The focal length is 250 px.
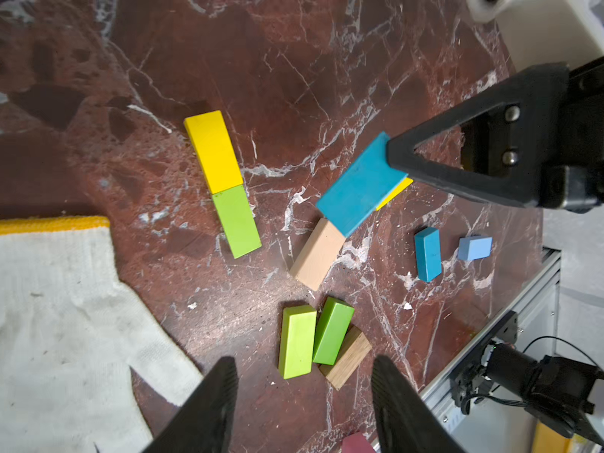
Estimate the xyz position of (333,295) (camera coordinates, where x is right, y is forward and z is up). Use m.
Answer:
(0.034, 0.271, -0.069)

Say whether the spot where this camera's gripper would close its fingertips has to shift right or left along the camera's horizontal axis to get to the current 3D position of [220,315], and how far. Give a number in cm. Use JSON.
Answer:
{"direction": "left", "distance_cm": 7.0}

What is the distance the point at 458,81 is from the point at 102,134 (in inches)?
14.84

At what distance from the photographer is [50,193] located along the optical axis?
0.502ft

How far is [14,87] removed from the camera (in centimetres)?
13.9

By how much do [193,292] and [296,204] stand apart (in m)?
0.110

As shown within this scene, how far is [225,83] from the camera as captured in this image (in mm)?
189

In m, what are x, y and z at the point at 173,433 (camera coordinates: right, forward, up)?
(-0.031, 0.062, -0.047)

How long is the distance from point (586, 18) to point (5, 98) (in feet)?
0.976

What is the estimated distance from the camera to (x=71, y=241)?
0.507 feet

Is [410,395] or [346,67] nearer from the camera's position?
[410,395]

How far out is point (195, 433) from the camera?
0.208 ft

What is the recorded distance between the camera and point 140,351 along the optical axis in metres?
0.184

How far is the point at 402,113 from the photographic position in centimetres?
27.8

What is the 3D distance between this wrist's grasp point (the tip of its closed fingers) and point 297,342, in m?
0.153

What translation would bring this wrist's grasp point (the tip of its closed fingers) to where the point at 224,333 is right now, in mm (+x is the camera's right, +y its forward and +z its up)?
(-67, 123, -36)

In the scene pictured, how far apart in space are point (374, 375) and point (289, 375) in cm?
17.1

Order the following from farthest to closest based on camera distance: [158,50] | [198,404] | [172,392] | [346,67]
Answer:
[346,67] > [172,392] > [158,50] > [198,404]

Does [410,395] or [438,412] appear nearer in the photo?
[410,395]

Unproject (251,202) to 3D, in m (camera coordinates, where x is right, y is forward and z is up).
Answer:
(-0.042, 0.212, 0.018)

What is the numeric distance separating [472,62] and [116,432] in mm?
509

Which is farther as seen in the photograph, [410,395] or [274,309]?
[274,309]

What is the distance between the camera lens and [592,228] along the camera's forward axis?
511 mm

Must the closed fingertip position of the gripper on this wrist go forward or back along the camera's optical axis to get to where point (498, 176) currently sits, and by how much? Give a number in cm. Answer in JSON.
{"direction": "forward", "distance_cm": 4.4}

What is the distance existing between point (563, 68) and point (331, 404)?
32.9 centimetres

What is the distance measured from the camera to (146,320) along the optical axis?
183 millimetres

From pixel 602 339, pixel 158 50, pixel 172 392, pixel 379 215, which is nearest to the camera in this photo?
pixel 158 50
